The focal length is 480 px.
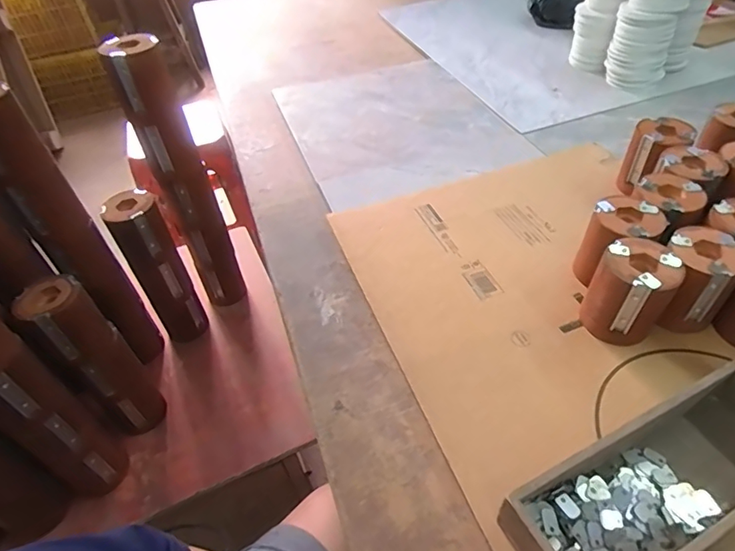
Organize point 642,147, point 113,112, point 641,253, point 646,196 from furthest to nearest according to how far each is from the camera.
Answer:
point 113,112, point 642,147, point 646,196, point 641,253

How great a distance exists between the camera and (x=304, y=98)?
106.5cm

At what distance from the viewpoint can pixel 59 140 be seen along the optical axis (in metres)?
2.262

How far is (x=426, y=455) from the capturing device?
1.619 feet

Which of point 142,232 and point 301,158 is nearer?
point 142,232

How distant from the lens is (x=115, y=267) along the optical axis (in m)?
0.738

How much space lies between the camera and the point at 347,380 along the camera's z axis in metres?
0.563

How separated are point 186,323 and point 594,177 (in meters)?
0.769

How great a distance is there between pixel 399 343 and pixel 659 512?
0.974 feet

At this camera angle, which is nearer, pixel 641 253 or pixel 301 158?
pixel 641 253

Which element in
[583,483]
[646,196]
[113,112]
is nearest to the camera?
[583,483]

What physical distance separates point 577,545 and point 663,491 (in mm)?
104

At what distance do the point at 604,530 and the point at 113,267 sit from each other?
71.6 cm

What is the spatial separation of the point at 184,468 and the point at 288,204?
44.8 centimetres

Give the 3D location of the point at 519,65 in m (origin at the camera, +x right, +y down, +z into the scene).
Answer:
(0.352, -0.490, 1.111)

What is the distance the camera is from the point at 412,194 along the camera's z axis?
0.783 metres

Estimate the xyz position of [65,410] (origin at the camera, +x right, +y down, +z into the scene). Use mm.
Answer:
(-388, 174, 615)

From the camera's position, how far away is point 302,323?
63.0 centimetres

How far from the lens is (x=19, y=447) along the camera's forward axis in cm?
59.6

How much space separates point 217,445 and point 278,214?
382 millimetres

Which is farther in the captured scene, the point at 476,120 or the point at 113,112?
the point at 113,112

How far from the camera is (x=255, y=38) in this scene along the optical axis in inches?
52.46

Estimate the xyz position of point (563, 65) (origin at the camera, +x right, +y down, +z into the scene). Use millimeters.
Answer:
(440, -473, 1076)
